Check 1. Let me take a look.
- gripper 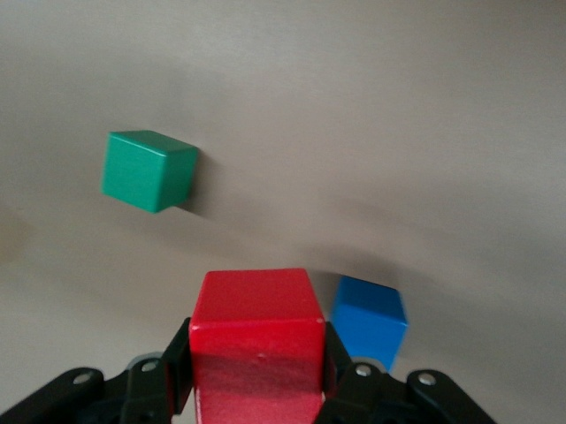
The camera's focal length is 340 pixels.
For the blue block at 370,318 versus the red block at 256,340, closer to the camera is the red block.
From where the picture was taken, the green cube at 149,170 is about 9.7 inches away.
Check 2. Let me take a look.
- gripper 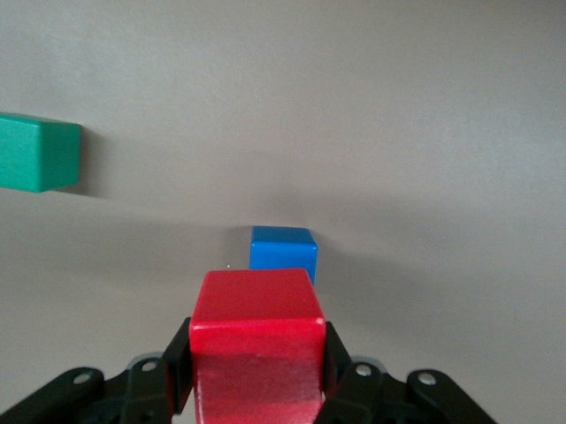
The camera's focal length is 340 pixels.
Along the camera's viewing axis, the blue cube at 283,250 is 10.0 inches out.
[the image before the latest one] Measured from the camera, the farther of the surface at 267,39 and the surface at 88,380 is the surface at 267,39.
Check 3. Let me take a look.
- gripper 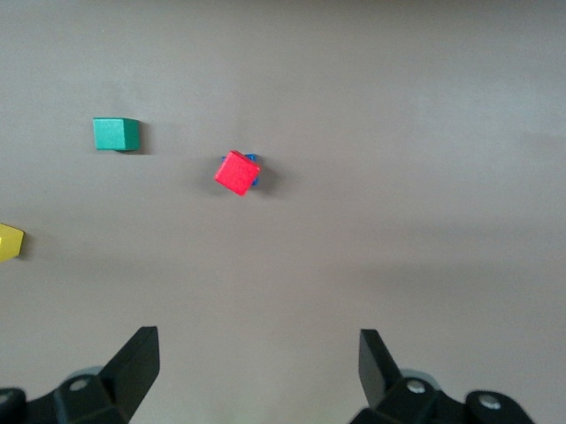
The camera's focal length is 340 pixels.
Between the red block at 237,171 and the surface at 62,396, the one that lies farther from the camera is the red block at 237,171.
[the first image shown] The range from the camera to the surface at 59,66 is 11.5 inches.
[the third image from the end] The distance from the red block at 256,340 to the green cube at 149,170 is 6.6 inches.
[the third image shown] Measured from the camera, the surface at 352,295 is 24.5 inches away.
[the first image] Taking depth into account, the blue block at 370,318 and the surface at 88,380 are 7.3 inches apart.
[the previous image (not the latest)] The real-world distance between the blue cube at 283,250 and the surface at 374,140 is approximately 4.8 inches.
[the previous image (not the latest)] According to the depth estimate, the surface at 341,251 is 12.1 inches from the camera.
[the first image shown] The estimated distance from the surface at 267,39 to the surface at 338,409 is 9.7 inches.
